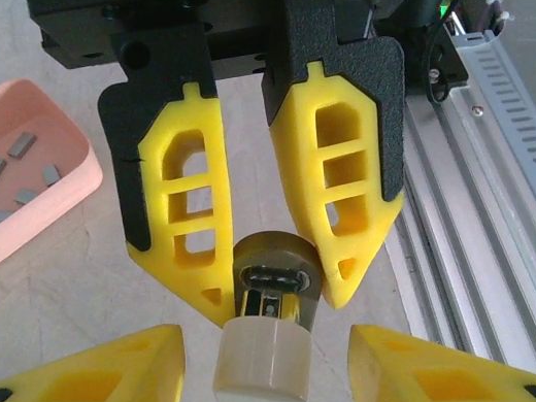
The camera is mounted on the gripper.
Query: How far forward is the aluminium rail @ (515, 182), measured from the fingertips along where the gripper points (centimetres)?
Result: 23.2 cm.
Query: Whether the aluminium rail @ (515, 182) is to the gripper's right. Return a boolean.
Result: True
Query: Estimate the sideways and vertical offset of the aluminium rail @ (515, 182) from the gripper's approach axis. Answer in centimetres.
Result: Right by 20.7 cm; down by 6.4 cm.
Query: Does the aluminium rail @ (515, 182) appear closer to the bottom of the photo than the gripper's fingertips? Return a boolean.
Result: False.
